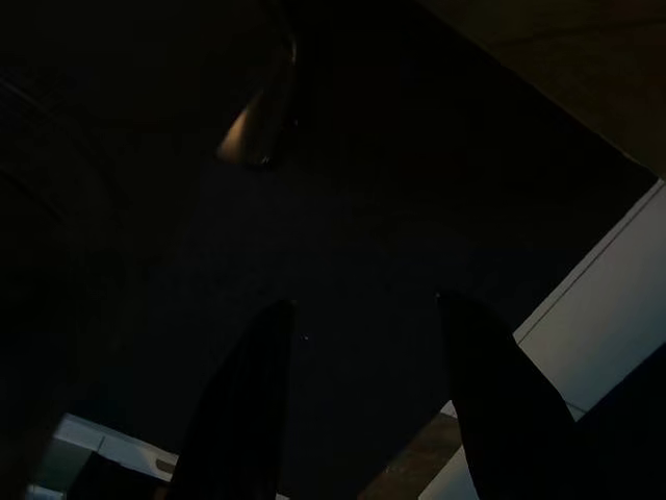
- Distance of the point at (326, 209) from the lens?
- 60.0cm
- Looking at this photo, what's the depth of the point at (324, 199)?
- 59.3cm
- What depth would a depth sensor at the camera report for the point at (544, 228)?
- 60.9cm
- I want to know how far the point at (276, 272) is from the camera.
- 63.1cm
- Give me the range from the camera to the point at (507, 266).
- 63.4cm
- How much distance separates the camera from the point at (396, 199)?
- 58.9cm
